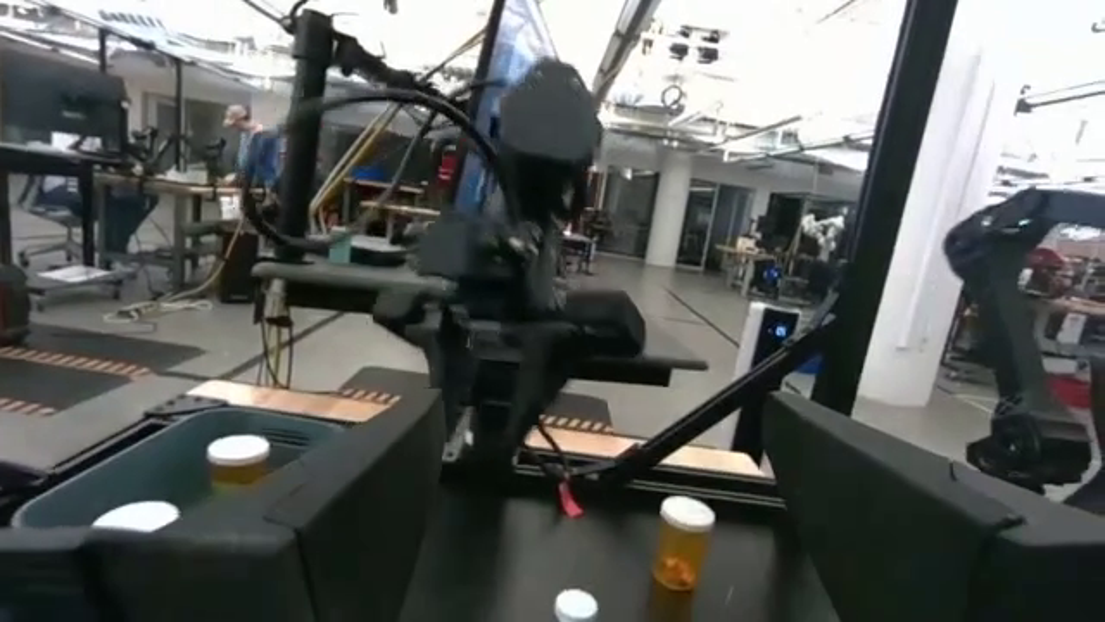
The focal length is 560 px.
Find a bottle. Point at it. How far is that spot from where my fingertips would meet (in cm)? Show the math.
Where the fingertips would meet: pixel (609, 414), depth: about 11.0 cm
Bottle: pixel (684, 512), depth: about 48.1 cm
Ahead = object depth - fingertip depth = 48.1 - 11.0 = 37.1 cm
Right of the fingertips: about 10.0 cm
Down from the fingertips: about 15.0 cm
Distance = sqrt(ahead^2 + right^2 + down^2) = sqrt(37.1^2 + 10.0^2 + 15.0^2) = 41.2 cm
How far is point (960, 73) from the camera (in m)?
3.311
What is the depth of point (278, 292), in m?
0.898
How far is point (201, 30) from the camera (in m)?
4.416
